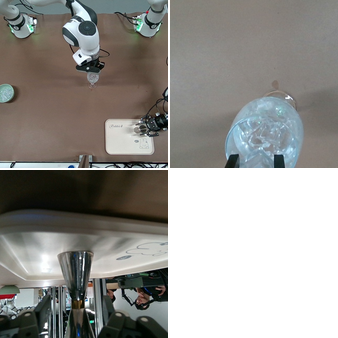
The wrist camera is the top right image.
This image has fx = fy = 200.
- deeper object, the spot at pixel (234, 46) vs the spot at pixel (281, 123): the spot at pixel (234, 46)
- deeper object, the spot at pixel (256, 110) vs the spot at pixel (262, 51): the spot at pixel (262, 51)
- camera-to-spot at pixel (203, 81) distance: 38.7 centimeters
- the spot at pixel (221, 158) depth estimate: 38.8 centimeters
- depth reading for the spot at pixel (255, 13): 36.2 centimeters
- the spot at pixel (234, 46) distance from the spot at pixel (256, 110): 21.0 centimeters
